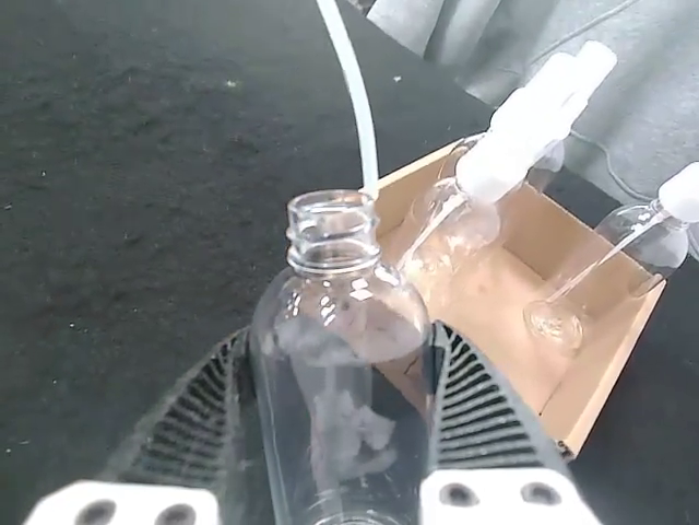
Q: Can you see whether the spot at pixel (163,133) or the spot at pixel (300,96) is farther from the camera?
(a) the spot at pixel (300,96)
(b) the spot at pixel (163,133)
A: a
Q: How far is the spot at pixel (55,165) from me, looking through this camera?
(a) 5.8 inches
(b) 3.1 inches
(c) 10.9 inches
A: c
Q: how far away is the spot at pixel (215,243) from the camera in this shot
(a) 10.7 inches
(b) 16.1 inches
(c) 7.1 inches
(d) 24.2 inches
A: a
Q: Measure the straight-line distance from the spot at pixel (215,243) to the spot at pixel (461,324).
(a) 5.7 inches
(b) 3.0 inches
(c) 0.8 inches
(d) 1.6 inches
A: a
